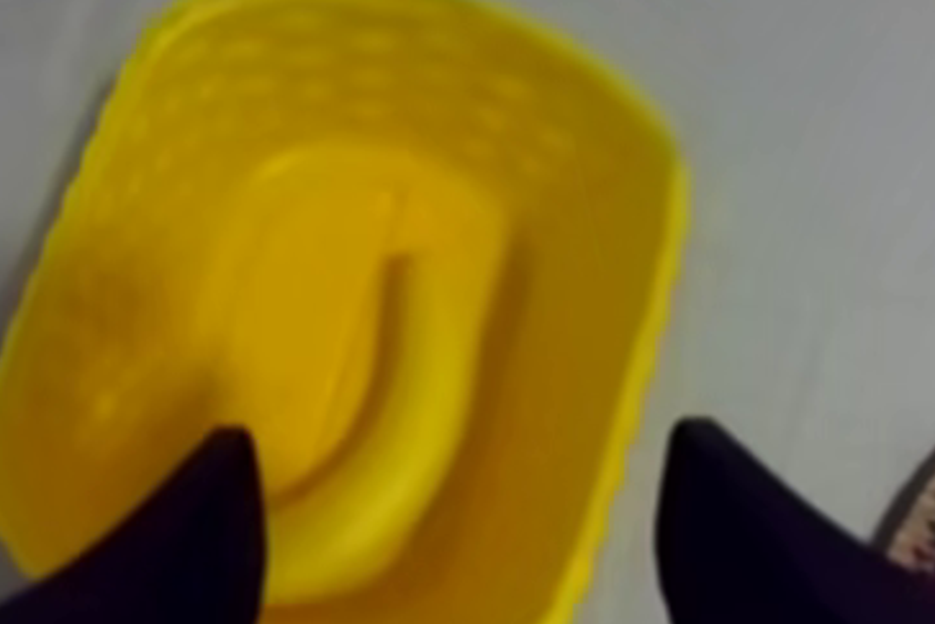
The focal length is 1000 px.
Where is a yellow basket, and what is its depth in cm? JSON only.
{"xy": [355, 265], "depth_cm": 42.5}
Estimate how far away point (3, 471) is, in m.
0.28
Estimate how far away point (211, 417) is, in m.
0.40
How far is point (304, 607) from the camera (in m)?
0.36
